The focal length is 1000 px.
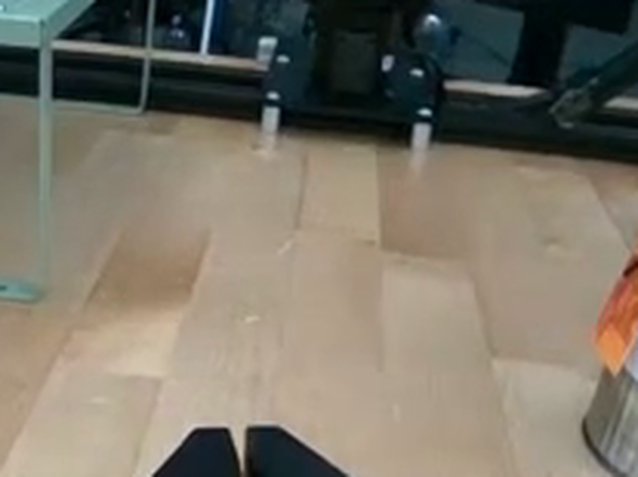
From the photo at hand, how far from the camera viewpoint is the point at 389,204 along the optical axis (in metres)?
0.618

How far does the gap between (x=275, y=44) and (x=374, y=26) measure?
83mm

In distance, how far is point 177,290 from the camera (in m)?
0.478

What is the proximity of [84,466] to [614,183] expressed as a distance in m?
0.462

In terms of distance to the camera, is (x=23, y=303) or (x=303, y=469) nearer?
(x=303, y=469)

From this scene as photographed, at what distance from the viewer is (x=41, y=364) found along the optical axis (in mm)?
402

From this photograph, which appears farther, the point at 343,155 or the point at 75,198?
the point at 343,155

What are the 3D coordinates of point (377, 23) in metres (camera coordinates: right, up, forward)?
(0.037, 0.149, 0.719)

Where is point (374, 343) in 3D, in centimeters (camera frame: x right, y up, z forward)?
(2.3, -4.8, 45.9)

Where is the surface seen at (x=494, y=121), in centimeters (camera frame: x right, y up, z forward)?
(11.8, 8.1, 73.6)

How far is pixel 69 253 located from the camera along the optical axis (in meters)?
0.501

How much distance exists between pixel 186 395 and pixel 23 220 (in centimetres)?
18.8

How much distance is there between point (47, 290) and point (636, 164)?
446 mm

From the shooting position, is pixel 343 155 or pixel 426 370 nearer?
pixel 426 370

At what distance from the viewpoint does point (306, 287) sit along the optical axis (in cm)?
49.9

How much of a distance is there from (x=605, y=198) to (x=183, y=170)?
0.868ft

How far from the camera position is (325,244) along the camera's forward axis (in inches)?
21.64

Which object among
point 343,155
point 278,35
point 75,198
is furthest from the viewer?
point 278,35

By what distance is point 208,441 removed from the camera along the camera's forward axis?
0.320 feet

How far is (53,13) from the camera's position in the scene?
40.7 cm

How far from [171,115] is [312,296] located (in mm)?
278

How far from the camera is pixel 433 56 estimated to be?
2.414 ft

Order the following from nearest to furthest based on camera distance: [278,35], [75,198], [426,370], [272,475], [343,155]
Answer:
[272,475] → [426,370] → [75,198] → [343,155] → [278,35]
